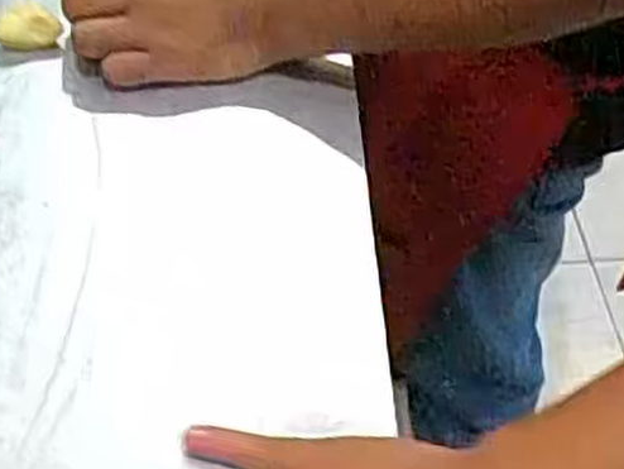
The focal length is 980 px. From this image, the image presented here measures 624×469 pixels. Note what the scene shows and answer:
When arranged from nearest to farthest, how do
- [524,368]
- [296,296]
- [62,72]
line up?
[296,296]
[62,72]
[524,368]

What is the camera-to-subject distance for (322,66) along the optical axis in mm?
567

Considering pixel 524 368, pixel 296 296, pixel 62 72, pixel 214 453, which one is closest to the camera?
pixel 214 453

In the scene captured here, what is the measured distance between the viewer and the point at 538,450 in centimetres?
36.2

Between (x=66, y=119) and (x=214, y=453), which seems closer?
(x=214, y=453)

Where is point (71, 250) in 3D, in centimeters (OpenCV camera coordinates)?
(-12.1, 0.8, 49.1)

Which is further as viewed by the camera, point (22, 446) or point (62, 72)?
point (62, 72)

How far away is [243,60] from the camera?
0.559m

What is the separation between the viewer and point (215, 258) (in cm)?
51.0

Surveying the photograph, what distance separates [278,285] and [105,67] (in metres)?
0.162

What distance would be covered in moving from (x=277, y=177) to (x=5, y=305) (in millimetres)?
160

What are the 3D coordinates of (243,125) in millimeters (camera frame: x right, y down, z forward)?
(-39, -61, 549)

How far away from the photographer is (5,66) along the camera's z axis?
557mm

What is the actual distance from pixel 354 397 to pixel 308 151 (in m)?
0.143

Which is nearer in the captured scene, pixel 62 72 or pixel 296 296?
pixel 296 296

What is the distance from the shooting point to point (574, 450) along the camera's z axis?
14.08 inches

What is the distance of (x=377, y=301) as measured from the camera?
0.489 metres

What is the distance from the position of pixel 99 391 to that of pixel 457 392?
1.863 feet

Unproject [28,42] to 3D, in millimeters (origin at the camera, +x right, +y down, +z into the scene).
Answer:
(-166, -112, 564)

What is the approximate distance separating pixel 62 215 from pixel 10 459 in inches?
5.42

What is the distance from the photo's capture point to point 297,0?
0.546 m

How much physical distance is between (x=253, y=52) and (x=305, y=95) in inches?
1.52

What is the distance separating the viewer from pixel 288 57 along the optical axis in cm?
56.2
